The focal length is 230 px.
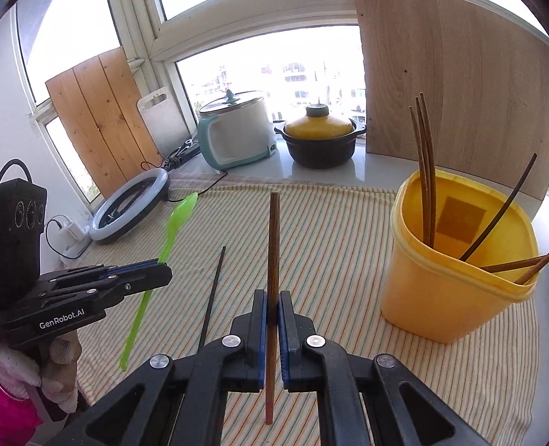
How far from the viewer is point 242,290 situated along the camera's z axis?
292 mm

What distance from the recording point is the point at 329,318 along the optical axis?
242 millimetres

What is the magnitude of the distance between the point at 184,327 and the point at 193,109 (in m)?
0.751

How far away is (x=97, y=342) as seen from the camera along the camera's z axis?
0.819 feet

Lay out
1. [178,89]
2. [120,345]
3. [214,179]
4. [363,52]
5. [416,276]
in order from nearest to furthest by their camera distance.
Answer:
1. [416,276]
2. [120,345]
3. [363,52]
4. [214,179]
5. [178,89]

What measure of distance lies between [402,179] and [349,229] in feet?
0.616

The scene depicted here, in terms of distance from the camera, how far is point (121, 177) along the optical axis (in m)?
0.569

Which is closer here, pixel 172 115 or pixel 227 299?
pixel 227 299

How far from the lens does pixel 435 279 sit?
0.423 feet

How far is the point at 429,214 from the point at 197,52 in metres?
0.742

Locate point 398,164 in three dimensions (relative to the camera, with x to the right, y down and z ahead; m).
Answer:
(0.275, -0.132, 0.447)

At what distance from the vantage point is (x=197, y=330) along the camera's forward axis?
0.843ft

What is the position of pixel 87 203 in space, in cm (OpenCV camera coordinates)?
(-54.8, -6.8, 51.2)

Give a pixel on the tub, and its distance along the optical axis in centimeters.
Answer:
[449, 293], 12.6 centimeters

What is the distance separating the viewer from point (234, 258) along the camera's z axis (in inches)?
13.17

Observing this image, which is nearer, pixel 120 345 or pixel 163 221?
pixel 120 345

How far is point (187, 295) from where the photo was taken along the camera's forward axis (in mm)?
299

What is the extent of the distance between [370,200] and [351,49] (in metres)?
0.395

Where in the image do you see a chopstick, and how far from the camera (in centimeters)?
(273, 245), 11.5 centimeters
